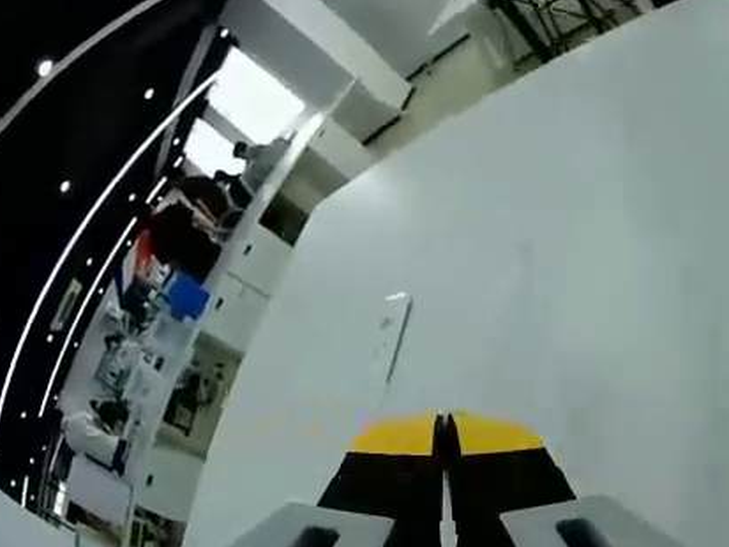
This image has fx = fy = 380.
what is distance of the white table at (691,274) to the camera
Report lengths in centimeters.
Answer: About 19.9 centimeters from the camera.
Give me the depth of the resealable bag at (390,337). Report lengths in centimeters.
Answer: Around 47.8 centimeters.
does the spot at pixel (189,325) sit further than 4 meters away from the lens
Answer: no
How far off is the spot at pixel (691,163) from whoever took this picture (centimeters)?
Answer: It's roughly 23.1 centimeters from the lens.
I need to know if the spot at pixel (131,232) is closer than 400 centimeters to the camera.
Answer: no
